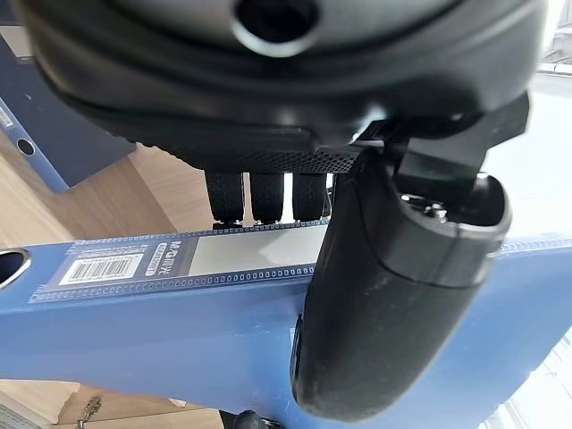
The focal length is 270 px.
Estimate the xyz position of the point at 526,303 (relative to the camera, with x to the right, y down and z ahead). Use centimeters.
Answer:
(10.0, 3.5, 11.9)

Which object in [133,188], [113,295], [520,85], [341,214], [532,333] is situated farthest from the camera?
[133,188]

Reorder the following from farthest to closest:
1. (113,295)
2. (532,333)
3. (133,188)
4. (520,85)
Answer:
1. (133,188)
2. (532,333)
3. (113,295)
4. (520,85)

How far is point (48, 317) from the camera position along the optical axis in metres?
0.108

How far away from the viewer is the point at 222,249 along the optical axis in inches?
4.37

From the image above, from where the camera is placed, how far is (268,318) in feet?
0.340

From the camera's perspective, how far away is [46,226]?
1.374ft

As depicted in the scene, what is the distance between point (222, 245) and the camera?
113 millimetres

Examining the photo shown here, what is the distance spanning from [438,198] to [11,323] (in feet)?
0.536

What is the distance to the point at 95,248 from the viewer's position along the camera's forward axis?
114mm

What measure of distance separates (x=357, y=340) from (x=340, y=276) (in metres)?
0.018

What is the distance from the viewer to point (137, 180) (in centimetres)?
64.6

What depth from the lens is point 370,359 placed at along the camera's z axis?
7.1 cm

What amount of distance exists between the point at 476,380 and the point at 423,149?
0.546 ft

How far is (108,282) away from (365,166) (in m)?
0.106

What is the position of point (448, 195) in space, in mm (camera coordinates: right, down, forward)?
(34, -7, 62)

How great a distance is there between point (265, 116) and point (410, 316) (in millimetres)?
53

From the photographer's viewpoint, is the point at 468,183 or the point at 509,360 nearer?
the point at 468,183

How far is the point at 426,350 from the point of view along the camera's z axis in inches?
2.62

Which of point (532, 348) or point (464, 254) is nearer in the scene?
point (464, 254)

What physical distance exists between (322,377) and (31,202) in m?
0.526

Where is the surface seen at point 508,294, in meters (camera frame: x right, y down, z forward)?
(0.091, 0.030, 0.118)

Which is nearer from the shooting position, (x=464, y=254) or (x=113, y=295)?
(x=464, y=254)
